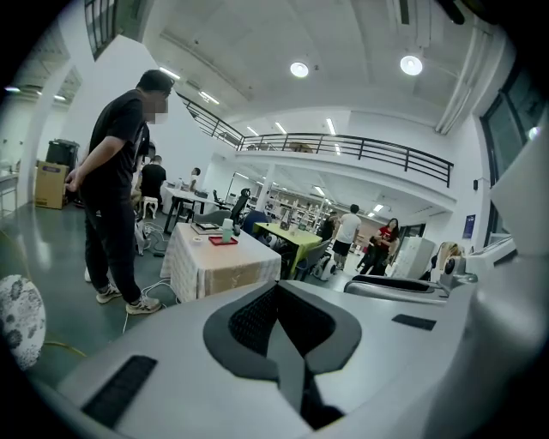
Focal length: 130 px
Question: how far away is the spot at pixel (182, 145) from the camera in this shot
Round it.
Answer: From the look of it, the spot at pixel (182, 145) is 2.5 m from the camera.

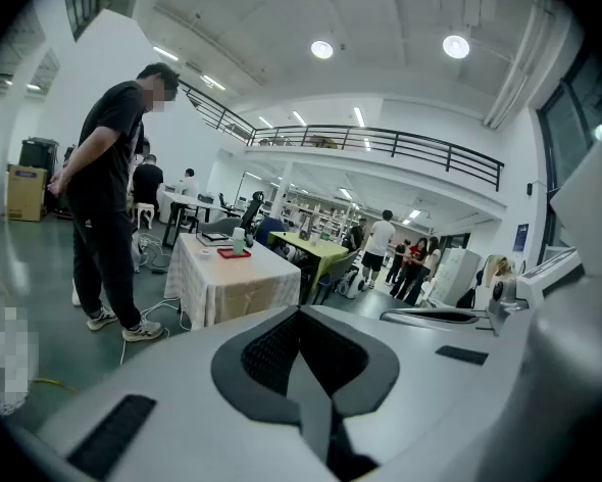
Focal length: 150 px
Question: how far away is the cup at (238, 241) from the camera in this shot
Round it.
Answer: From the look of it, the cup at (238, 241) is 0.9 m from the camera.

